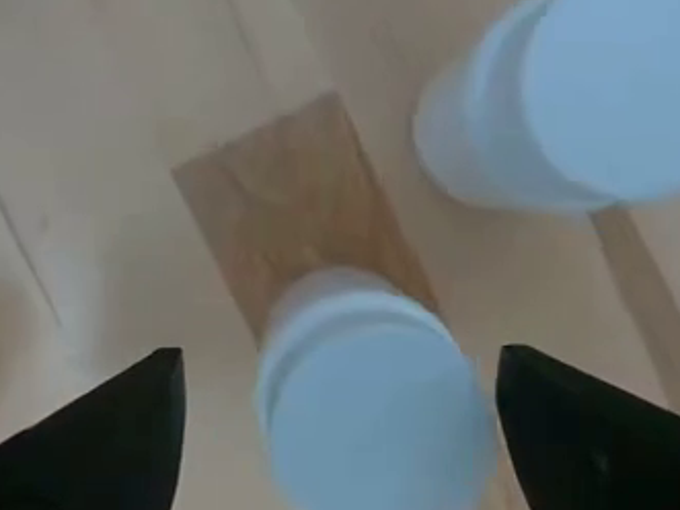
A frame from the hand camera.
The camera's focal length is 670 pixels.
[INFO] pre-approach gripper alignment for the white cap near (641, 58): 42 mm right, 50 mm up.
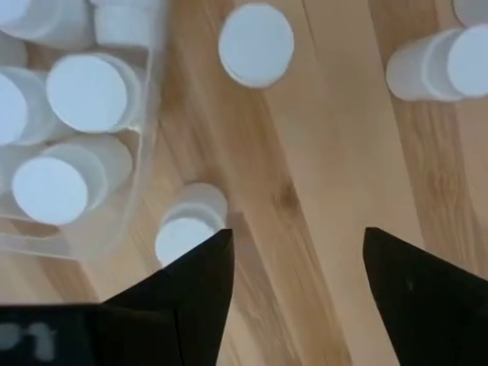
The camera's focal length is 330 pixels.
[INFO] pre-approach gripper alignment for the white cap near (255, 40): 19 mm left, 68 mm up.
